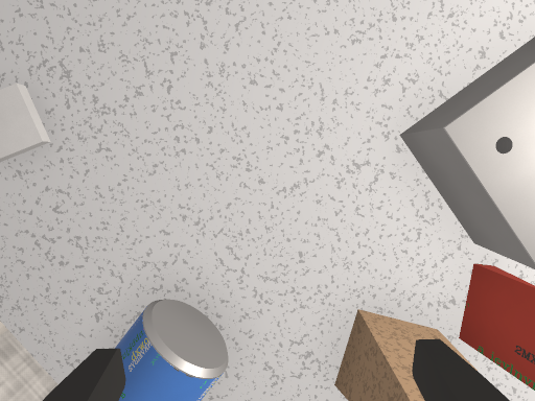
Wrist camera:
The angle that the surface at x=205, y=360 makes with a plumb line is 0°.
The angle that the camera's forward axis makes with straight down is 7°.
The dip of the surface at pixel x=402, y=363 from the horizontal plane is 90°.
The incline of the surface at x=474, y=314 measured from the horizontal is 75°.
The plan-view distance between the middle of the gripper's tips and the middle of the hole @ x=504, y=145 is 150 mm.
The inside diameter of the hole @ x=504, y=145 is 10 mm.
